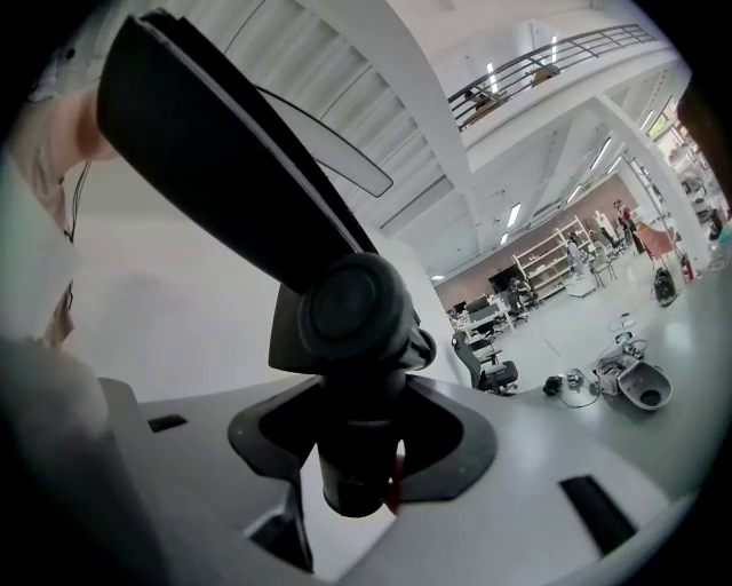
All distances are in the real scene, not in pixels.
The segment joining pixel <470, 310> and pixel <216, 340> has a length of 5.2 metres.
In the comparison between pixel <216, 340> and pixel <463, 365>, the closer to the camera is pixel <216, 340>.
From the viewpoint of this photo, pixel <439, 137> is 1.1 metres away.
